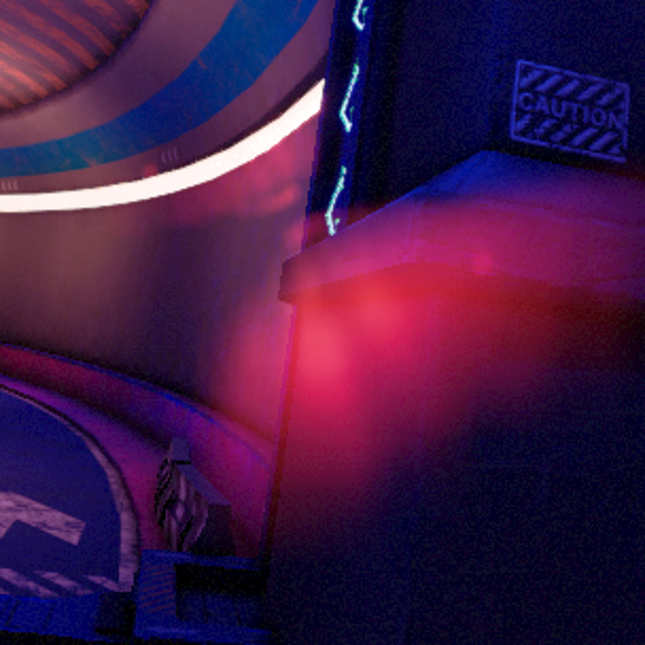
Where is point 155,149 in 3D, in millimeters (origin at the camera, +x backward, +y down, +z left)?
(-23110, -6190, 5921)

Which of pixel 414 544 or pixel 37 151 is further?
pixel 37 151

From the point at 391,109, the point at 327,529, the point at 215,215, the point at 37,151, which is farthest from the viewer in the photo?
the point at 37,151

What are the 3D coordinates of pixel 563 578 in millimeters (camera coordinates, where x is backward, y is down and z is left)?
(-4188, 1391, -1345)

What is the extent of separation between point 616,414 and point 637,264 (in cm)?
92

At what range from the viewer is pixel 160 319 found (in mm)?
22008

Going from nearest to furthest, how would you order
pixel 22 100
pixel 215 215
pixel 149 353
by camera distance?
pixel 215 215 < pixel 149 353 < pixel 22 100

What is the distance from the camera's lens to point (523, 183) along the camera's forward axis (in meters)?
4.34

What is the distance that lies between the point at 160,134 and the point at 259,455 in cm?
1480

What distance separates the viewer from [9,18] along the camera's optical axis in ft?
65.3

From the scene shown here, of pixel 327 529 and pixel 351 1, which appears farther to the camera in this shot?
pixel 351 1

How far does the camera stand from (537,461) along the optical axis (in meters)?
4.16

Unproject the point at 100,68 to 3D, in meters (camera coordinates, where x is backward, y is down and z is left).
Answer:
(-21.42, -8.55, 7.47)

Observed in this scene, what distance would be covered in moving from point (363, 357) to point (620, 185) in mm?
2199

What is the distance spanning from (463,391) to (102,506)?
988cm

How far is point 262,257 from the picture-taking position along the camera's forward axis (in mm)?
15308

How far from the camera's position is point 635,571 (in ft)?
14.1

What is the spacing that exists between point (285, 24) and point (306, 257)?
856 centimetres

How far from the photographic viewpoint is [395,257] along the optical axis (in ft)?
12.9

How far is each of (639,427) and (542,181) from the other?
63.1 inches

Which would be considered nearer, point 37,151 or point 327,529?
point 327,529

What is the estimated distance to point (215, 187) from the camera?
1963 cm

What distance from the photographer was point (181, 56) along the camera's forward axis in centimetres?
1770
